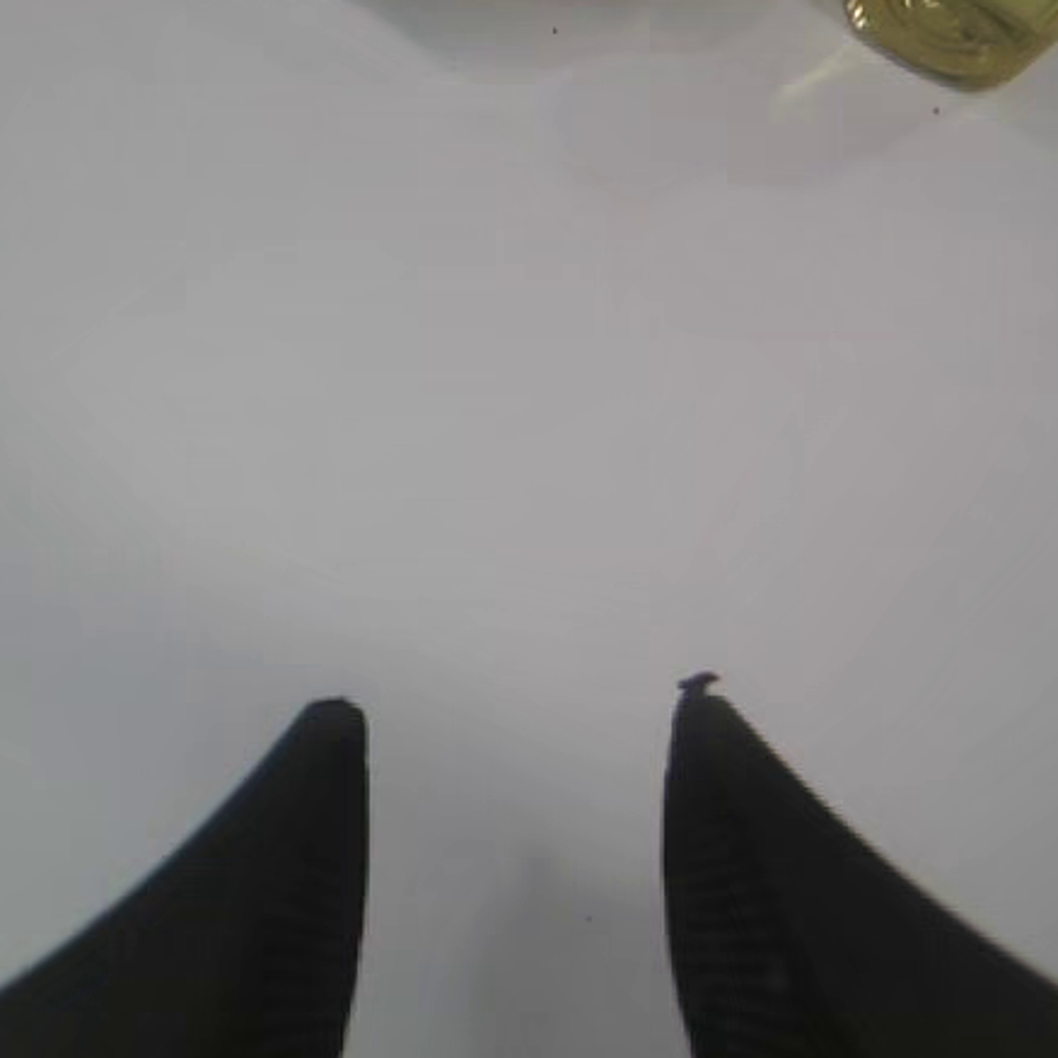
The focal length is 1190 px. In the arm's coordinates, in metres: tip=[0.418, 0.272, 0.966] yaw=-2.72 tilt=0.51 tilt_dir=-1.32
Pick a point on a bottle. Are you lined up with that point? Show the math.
Bottle: pixel (965, 3)
Spot straight below the gripper: (435, 685)
Error right in the picture ≈ 0.143 m
Error up in the picture ≈ 0.189 m
Picture right, in the arm's axes = (cos(yaw), sin(yaw)) = (cos(-2.72), sin(-2.72)) = (-0.912, -0.409)
Picture up, in the arm's axes = (-sin(yaw), cos(yaw)) = (0.409, -0.912)
Move = error right × picture right + error up × picture up = 0.143 × (-0.912, -0.409) + 0.189 × (0.409, -0.912) = (-0.053, -0.231) m
New position = tip + move = (0.418, 0.272) + (-0.053, -0.231) = (0.365, 0.041) m
Length of the move = √((-0.053)² + (-0.231)²) = 0.237 m
Lined up (within 0.02 m)? 0.237 ≥ 0.02, so no
